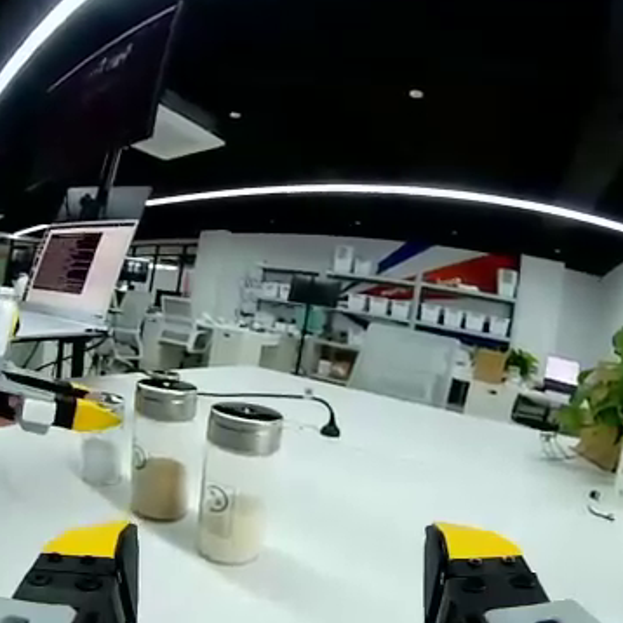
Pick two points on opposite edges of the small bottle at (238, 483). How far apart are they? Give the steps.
Physical span ≈ 5.2 cm
Edges: (202, 479), (273, 487)
Span in pixels = √((273 − 202)² + (487 − 479)²) = 71 px
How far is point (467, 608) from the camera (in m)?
0.061
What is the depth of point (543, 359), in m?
4.180
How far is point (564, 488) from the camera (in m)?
0.476
